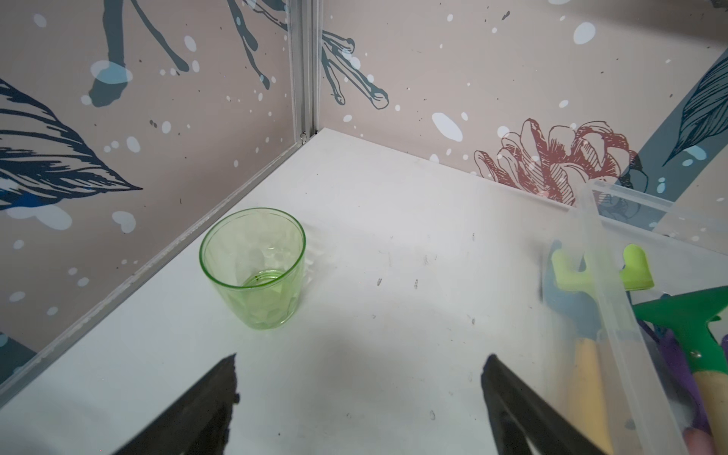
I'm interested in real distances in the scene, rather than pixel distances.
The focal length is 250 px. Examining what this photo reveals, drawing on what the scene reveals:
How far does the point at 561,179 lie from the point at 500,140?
0.400 ft

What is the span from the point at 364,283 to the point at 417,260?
7.1cm

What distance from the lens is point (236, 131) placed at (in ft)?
1.23

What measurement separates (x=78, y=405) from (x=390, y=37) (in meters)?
0.52

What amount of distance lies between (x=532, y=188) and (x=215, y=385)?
52.6 centimetres

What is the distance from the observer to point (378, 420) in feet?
0.62

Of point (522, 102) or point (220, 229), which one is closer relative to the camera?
point (220, 229)

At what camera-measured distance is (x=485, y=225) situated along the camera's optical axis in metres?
0.35

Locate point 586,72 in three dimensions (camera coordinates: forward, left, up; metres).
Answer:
(0.356, -0.317, 0.196)

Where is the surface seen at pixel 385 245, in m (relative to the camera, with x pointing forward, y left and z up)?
(0.307, -0.030, -0.025)

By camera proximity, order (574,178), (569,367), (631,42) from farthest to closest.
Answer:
(574,178) → (631,42) → (569,367)

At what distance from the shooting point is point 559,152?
0.42 meters

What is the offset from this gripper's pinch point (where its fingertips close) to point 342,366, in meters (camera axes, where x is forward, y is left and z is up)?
(0.115, 0.015, -0.061)

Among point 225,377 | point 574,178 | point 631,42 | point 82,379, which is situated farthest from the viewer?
point 574,178

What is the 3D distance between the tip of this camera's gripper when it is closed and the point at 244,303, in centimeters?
11.4

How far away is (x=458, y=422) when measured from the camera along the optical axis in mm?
192

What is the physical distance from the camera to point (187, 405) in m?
0.07

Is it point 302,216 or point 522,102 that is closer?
point 302,216

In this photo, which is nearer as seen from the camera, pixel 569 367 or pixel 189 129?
pixel 569 367

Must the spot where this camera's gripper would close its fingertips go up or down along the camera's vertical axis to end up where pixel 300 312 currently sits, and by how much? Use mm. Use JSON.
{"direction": "down", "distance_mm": 28}

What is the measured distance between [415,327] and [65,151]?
330 mm

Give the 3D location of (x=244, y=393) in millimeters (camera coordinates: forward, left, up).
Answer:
(191, 86, -120)

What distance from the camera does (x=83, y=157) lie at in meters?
0.22

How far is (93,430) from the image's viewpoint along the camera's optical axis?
6.60 inches

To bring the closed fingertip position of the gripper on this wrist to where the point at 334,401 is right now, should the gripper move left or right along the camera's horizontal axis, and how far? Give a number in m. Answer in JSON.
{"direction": "left", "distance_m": 0.019}

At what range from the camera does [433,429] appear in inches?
7.41

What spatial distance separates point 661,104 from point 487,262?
329 mm
